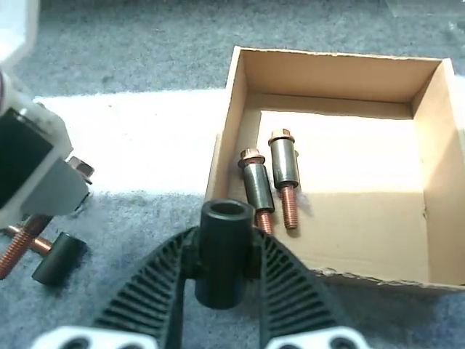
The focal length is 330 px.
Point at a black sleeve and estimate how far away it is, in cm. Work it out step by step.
Position in the image: (221, 273)
Opposite edges: (219, 309), (229, 199)
Size in pixels = √((229 − 219)² + (309 − 199)²) = 110 px
Real size ≈ 3.9 cm
Depth = focal length × real size / size in pixels = 330 × 3.9 / 110 = 11.7 cm
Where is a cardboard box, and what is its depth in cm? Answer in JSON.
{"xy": [232, 108], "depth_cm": 23.1}
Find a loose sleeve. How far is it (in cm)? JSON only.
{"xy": [59, 258], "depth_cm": 21.7}
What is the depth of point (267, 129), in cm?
26.7
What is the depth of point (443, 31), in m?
0.307
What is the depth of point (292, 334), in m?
0.077
